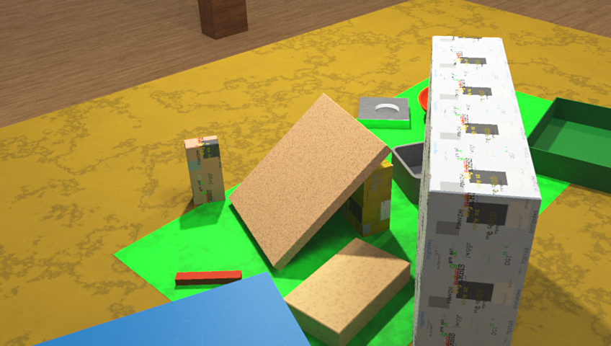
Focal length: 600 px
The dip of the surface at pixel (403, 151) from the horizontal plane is 90 deg.
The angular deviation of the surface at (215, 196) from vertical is 0 deg.
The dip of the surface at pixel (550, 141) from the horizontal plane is 0 deg.
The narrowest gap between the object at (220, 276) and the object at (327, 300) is 0.060 m.
